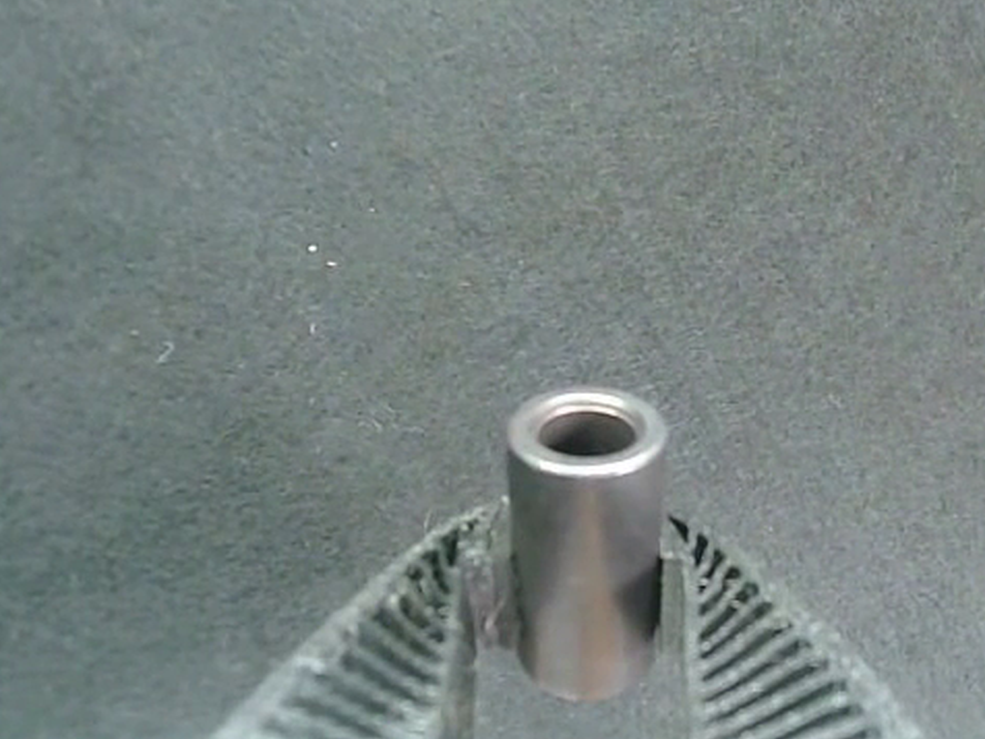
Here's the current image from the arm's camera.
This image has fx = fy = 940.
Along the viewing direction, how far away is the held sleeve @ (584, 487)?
0.109 metres
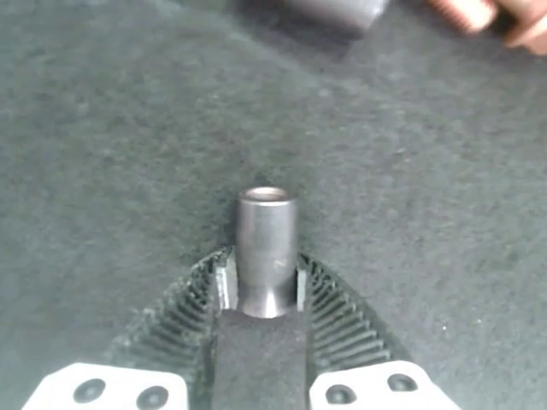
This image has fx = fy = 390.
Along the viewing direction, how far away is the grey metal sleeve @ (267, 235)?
0.117 metres
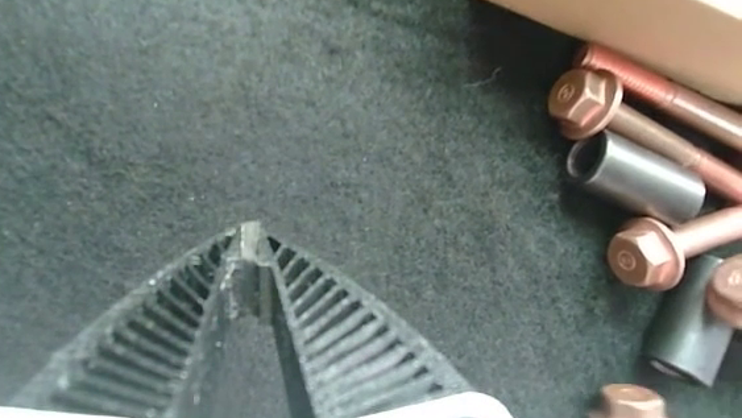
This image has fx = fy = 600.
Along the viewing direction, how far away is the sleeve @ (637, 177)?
0.146 metres
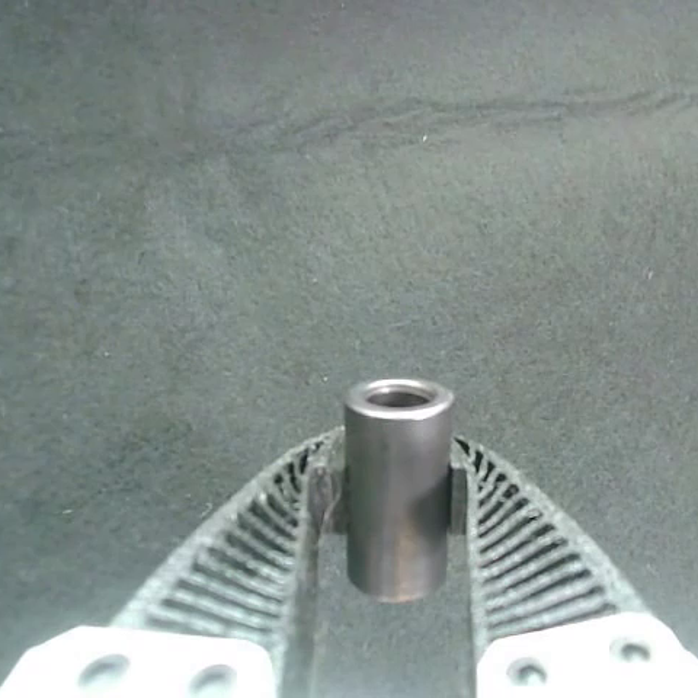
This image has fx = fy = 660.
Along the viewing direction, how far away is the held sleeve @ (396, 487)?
0.116 metres
